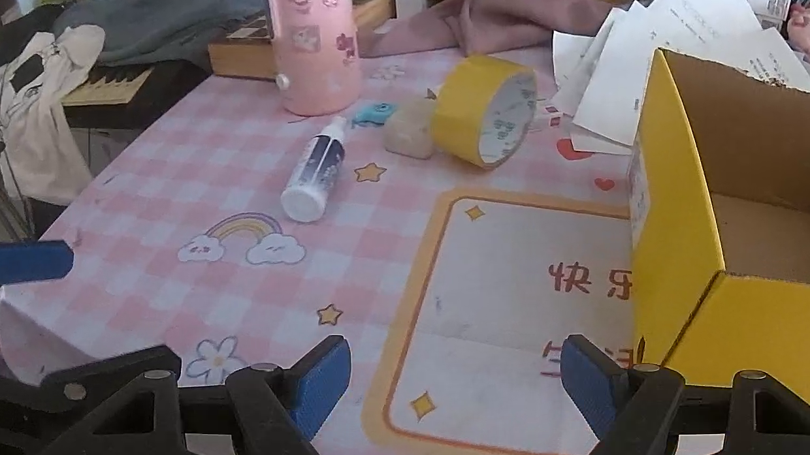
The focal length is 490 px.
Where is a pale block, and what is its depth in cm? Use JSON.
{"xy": [412, 132], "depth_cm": 39.4}
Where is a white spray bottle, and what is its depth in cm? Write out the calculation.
Pixel: (316, 172)
Edge pixels: (299, 162), (337, 176)
Span in pixels = √((337 − 299)² + (176 − 162)²) = 40 px
Physical span ≈ 3.1 cm
Depth = focal length × physical span ÷ span in pixels = 490 × 3.1 ÷ 40 = 38.0 cm
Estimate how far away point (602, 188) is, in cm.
37.7
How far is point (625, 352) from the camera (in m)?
0.27
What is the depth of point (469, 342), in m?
0.28
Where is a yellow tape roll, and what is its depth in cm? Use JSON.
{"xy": [486, 109], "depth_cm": 34.4}
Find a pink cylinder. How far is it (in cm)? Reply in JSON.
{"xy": [313, 34], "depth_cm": 40.7}
